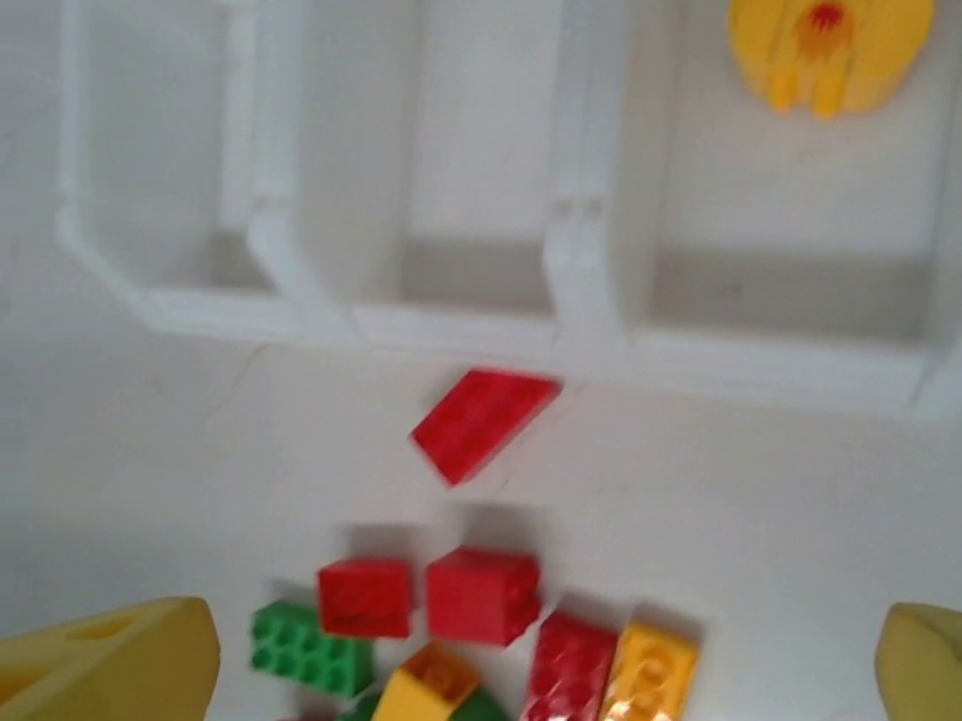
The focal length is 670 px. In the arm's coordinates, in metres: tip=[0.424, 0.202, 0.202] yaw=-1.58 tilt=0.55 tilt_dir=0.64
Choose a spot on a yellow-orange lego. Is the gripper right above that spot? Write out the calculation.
Yellow-orange lego: pixel (656, 662)
Spot straight below the gripper: (707, 462)
Gap right in the picture ≈ -0.017 m
Gap up in the picture ≈ -0.082 m
Picture right, in the arm's axes = (cos(yaw), sin(yaw)) = (cos(-1.58), sin(-1.58)) = (-0.009, -1.000)
Picture up, in the arm's axes = (-sin(yaw), cos(yaw)) = (1.000, -0.009)
Move = gap right · picture right + gap up · picture up = -0.017 · (-0.009, -1.000) + (-0.082) · (1.000, -0.009) = (-0.082, 0.018) m
Goal = tip + move = (0.424, 0.202) + (-0.082, 0.018) = (0.342, 0.220) m
Distance to move = √((-0.082)² + 0.018²) = 0.084 m
Lined up (within 0.02 m)? 0.084 ≥ 0.02, so no
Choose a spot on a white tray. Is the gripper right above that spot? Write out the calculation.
White tray: pixel (486, 193)
Spot straight below the gripper: (707, 462)
Gap right in the picture ≈ -0.097 m
Gap up in the picture ≈ 0.116 m
Picture right, in the arm's axes = (cos(yaw), sin(yaw)) = (cos(-1.58), sin(-1.58)) = (-0.009, -1.000)
Picture up, in the arm's axes = (-sin(yaw), cos(yaw)) = (1.000, -0.009)
Move = gap right · picture right + gap up · picture up = -0.097 · (-0.009, -1.000) + 0.116 · (1.000, -0.009) = (0.117, 0.096) m
Goal = tip + move = (0.424, 0.202) + (0.117, 0.096) = (0.541, 0.298) m
Distance to move = √(0.117² + 0.096²) = 0.151 m
Lined up (within 0.02 m)? 0.151 ≥ 0.02, so no
